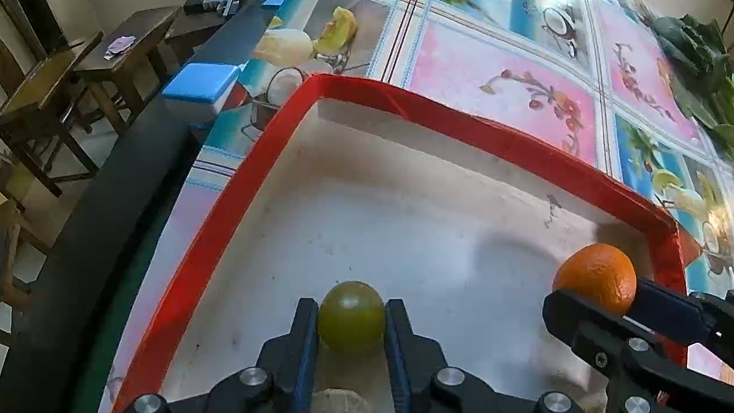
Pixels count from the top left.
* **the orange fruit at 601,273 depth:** 10.0 cm
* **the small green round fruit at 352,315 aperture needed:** 2.0 cm
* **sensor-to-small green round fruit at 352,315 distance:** 10.2 cm
